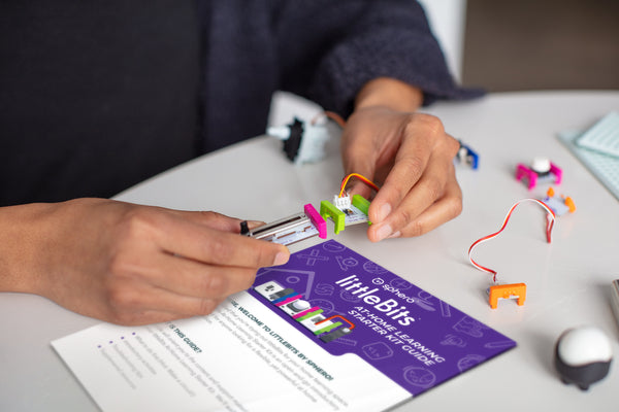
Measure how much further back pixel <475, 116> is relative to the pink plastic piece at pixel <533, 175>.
around 176 mm
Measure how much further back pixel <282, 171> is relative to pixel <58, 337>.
around 214 mm
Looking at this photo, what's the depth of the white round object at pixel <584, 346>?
around 516 mm
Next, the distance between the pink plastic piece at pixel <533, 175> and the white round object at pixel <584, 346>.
around 258 mm
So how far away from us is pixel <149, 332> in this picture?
around 586 mm
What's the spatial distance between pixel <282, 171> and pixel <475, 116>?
around 250 mm
